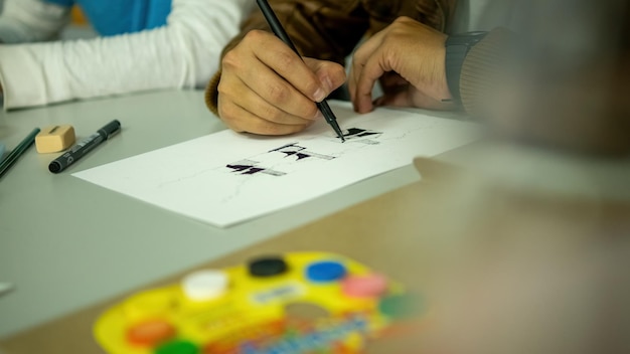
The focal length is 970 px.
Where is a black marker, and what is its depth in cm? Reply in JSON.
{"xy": [84, 147], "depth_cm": 112.7}
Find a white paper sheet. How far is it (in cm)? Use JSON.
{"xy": [276, 164], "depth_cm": 103.6}
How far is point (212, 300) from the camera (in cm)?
76.1
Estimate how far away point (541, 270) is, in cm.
70.2
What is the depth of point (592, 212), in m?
0.69
